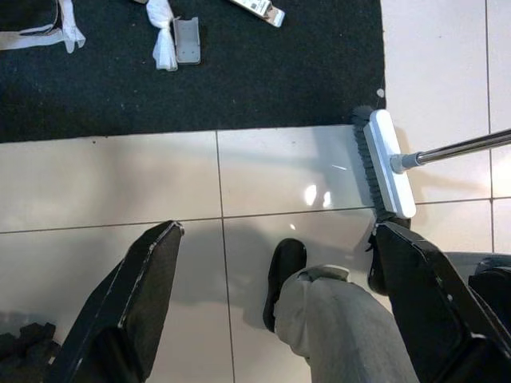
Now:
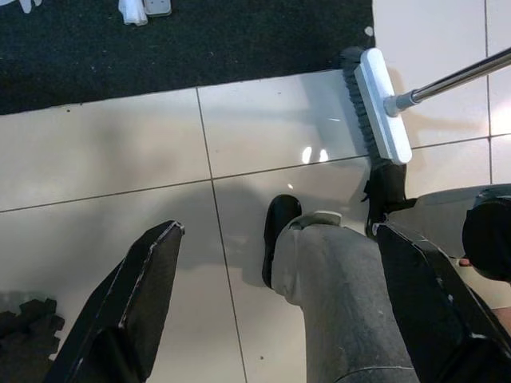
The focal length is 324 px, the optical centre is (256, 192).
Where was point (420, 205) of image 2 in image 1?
hidden
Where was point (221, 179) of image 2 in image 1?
[231, 218]
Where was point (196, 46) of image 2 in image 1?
[220, 93]
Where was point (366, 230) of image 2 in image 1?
[369, 280]
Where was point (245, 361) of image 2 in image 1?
out of view
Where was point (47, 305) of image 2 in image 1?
[46, 329]
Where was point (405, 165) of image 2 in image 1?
[409, 219]
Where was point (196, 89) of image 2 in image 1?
[216, 132]
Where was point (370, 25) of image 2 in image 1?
[382, 87]
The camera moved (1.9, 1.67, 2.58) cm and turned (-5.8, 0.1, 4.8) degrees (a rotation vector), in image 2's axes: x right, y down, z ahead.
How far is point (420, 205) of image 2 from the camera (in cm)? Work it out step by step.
Same point in image 1: hidden, so can't triangulate
Estimated depth ≈ 48.9 cm
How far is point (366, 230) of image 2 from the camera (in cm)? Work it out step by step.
Same point in image 1: (369, 280)
Lens distortion: small
Corrected for the turn = (369, 280) rotated by (5.8, -0.1, -4.8) degrees = (372, 236)
Shift in x = 372 - 366 = 6 px, too small to triangulate
Estimated depth ≈ 67.9 cm
